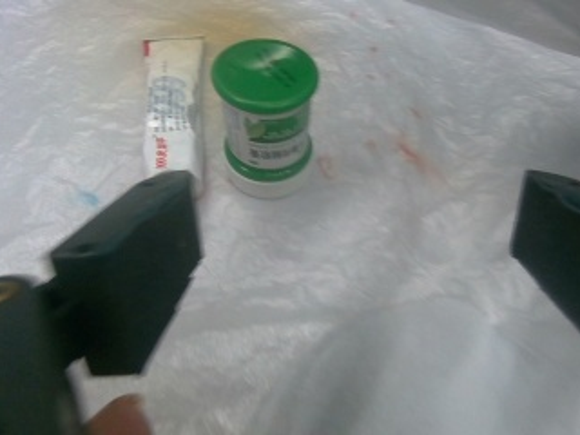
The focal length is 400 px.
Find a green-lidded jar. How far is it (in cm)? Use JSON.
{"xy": [263, 69], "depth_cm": 14.6}
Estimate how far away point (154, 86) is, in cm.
19.1
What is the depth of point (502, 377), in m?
0.148
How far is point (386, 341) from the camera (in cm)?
15.0
